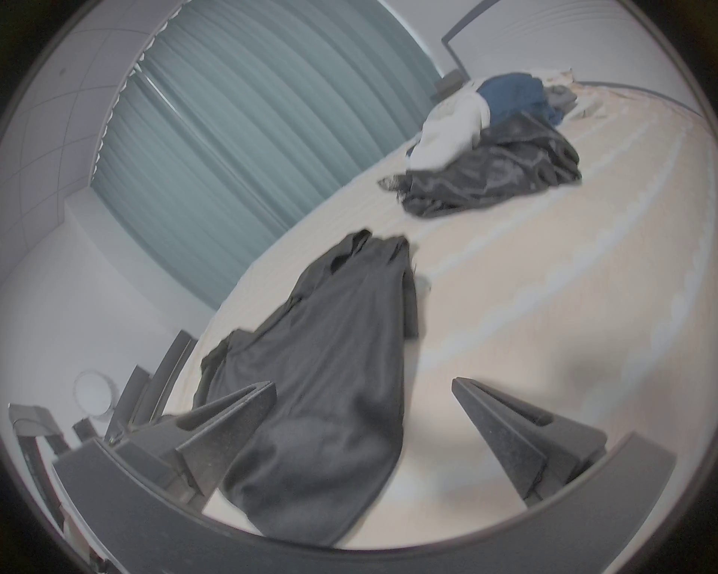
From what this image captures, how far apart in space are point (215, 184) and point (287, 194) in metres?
0.67

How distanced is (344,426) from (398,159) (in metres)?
0.85

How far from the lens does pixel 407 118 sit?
3.541 ft

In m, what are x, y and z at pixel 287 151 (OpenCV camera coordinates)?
(-0.528, -1.003, 1.203)

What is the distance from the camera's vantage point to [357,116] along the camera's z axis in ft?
3.52

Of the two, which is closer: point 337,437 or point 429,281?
point 337,437

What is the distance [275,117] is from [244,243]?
3.674 feet

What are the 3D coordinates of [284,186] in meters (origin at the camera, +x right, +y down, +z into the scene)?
(-0.587, -0.796, 1.366)

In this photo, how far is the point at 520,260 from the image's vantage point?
120mm

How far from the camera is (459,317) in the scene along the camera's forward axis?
128 mm

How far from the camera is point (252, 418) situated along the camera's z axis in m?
0.07

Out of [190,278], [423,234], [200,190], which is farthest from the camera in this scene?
[190,278]

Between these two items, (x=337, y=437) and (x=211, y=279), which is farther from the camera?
(x=211, y=279)

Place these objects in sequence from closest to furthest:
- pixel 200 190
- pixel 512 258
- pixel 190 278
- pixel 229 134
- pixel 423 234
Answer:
pixel 512 258 → pixel 423 234 → pixel 229 134 → pixel 200 190 → pixel 190 278

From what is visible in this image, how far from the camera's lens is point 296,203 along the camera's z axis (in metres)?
1.46

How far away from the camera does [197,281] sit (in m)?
1.90

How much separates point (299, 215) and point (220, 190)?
0.74m

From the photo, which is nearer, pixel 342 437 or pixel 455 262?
pixel 342 437

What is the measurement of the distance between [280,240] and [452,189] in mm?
1183

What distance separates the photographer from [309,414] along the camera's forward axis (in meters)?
0.14

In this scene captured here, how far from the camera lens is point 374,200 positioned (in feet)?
1.47

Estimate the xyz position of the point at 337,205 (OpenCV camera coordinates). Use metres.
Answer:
(-0.082, -0.321, 0.721)

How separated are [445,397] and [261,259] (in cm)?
130.2
